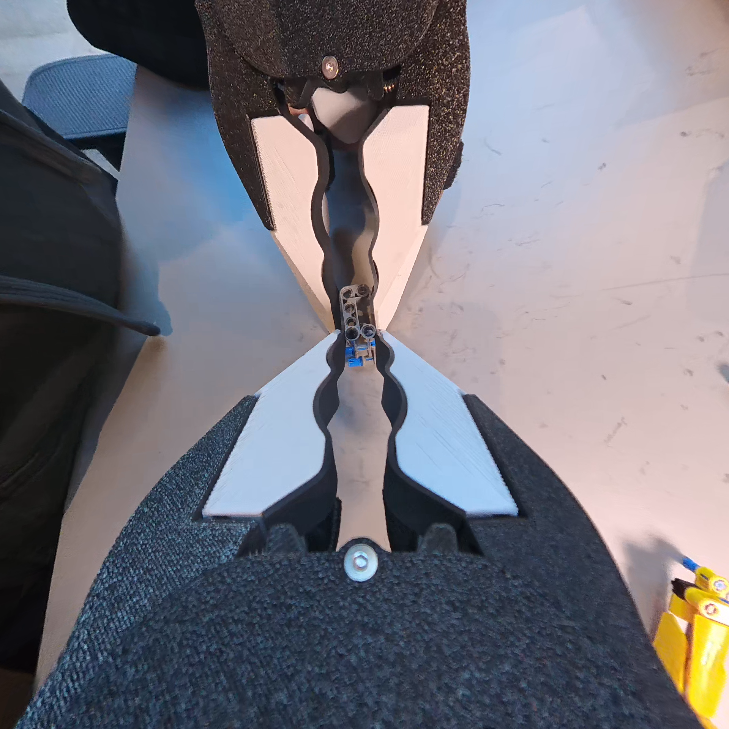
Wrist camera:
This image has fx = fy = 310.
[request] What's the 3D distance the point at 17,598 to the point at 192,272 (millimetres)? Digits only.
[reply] 209
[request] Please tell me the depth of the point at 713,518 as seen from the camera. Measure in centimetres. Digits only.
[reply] 15.1
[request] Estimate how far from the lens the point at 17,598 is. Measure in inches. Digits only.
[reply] 6.7
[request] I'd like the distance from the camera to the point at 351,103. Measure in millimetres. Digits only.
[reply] 130
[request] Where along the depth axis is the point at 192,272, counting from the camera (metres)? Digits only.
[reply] 0.197
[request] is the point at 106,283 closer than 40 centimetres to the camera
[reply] Yes
